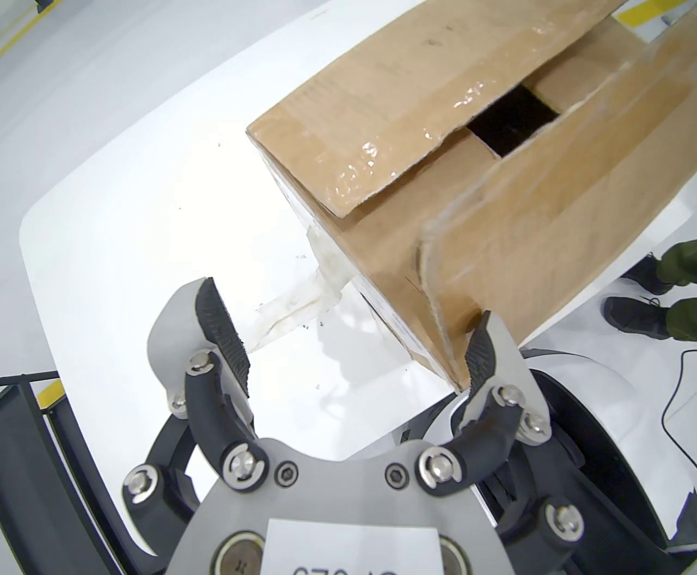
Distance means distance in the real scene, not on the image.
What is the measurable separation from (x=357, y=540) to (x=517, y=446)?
0.194 feet

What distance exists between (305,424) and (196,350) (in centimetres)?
26.3

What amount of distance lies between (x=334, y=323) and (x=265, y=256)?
0.421 feet

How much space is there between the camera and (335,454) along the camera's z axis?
304 millimetres

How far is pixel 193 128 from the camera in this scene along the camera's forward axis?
0.391 metres

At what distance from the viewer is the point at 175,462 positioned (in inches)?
2.90

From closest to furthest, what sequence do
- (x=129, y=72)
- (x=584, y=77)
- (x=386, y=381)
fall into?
1. (x=584, y=77)
2. (x=386, y=381)
3. (x=129, y=72)

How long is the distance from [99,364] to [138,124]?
14.90 inches

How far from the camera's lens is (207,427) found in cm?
6.6

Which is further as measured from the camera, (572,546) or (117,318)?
(117,318)

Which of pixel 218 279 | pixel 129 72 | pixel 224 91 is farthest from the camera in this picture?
pixel 129 72

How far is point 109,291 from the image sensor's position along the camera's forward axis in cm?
36.7

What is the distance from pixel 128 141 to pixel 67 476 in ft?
2.932

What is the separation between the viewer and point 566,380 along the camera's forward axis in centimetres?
55.2

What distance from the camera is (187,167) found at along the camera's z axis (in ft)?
1.255

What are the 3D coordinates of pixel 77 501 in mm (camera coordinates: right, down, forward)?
(-713, 570, 626)

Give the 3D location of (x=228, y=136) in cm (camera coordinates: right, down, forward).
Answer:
(-16.4, -23.3, 38.3)

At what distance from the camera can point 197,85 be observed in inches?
15.79

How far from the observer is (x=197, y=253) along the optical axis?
0.361 m

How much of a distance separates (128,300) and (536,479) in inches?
18.25

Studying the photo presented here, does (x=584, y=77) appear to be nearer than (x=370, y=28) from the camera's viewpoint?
Yes

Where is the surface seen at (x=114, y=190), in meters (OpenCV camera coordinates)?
(-0.352, -0.160, 0.390)

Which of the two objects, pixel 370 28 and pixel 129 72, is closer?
pixel 370 28
